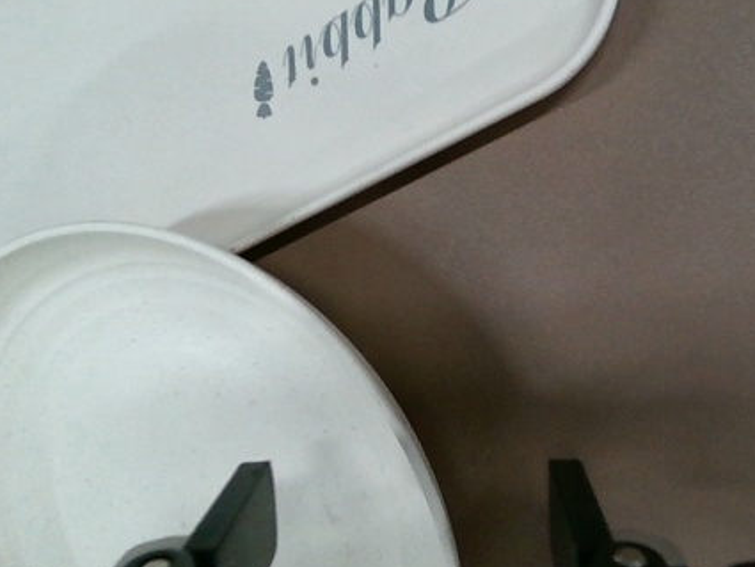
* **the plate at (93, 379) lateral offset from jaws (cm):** left 10
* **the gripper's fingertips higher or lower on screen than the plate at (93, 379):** lower
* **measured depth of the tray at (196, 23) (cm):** 20
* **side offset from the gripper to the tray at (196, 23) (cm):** left 7
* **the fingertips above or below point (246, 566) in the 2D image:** above
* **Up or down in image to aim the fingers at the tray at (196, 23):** up
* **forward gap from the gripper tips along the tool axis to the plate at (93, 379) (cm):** 5
